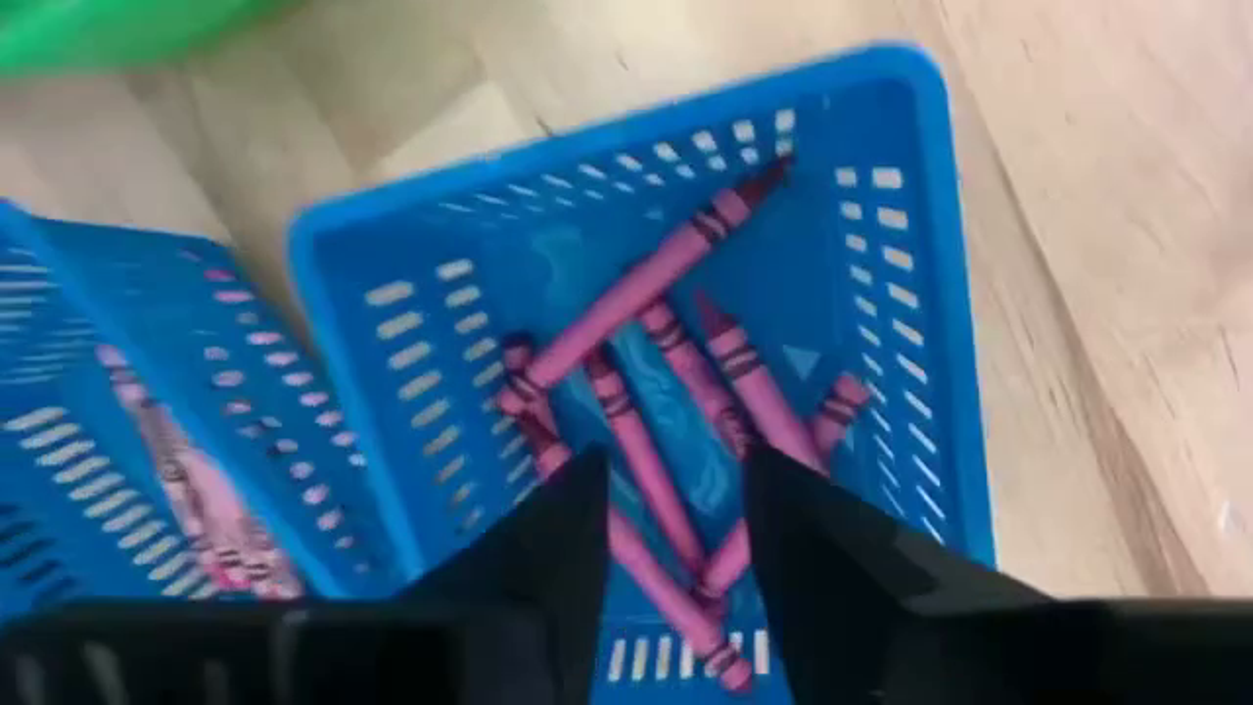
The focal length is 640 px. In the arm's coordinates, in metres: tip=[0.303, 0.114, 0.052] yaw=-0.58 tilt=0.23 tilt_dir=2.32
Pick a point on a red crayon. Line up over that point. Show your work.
Red crayon: at (658, 320)
Going straight down, the gripper lands at: (711, 369)
Error right in the image ≈ -0.013 m
Error up in the image ≈ 0.013 m
Image right, in the arm's axes = (cos(yaw), sin(yaw)) = (cos(-0.58), sin(-0.58)) = (0.836, -0.548)
Image up, in the arm's axes = (-sin(yaw), cos(yaw)) = (0.548, 0.836)
Move = error right · image right + error up · image up = -0.013 · (0.836, -0.548) + 0.013 · (0.548, 0.836) = (-0.004, 0.018) m
New position = tip + move = (0.303, 0.114) + (-0.004, 0.018) = (0.299, 0.132) m
Distance to move = √((-0.004)² + 0.018²) = 0.018 m
Lined up before moving (within 0.02 m)? 0.018 < 0.02, so yes
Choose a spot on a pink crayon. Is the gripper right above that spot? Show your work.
Pink crayon: at (850, 394)
Going straight down, the gripper lands at: (711, 369)
Error right in the image ≈ 0.034 m
Error up in the image ≈ -0.004 m
Image right, in the arm's axes = (cos(yaw), sin(yaw)) = (cos(-0.58), sin(-0.58)) = (0.836, -0.548)
Image up, in the arm's axes = (-sin(yaw), cos(yaw)) = (0.548, 0.836)
Move = error right · image right + error up · image up = 0.034 · (0.836, -0.548) + (-0.004) · (0.548, 0.836) = (0.026, -0.022) m
New position = tip + move = (0.303, 0.114) + (0.026, -0.022) = (0.329, 0.092) m
Distance to move = √(0.026² + (-0.022)²) = 0.034 m
Lined up (within 0.02 m)? 0.034 ≥ 0.02, so no
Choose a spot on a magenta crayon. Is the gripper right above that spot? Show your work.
Magenta crayon: at (697, 235)
Going straight down, the gripper lands at: (711, 369)
Error right in the image ≈ -0.004 m
Error up in the image ≈ 0.033 m
Image right, in the arm's axes = (cos(yaw), sin(yaw)) = (cos(-0.58), sin(-0.58)) = (0.836, -0.548)
Image up, in the arm's axes = (-sin(yaw), cos(yaw)) = (0.548, 0.836)
Move = error right · image right + error up · image up = -0.004 · (0.836, -0.548) + 0.033 · (0.548, 0.836) = (0.015, 0.030) m
New position = tip + move = (0.303, 0.114) + (0.015, 0.030) = (0.318, 0.144) m
Distance to move = √(0.015² + 0.030²) = 0.034 m
Lined up (within 0.02 m)? 0.034 ≥ 0.02, so no
